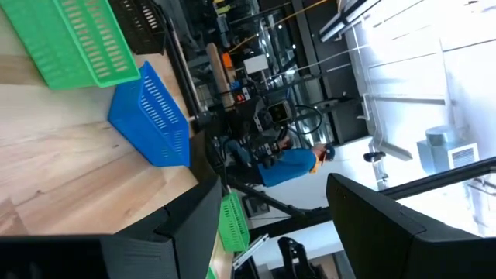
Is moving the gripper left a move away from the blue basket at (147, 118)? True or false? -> False.
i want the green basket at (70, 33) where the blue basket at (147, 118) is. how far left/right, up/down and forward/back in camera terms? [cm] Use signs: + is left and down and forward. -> [-3.0, 7.1, 10.9]
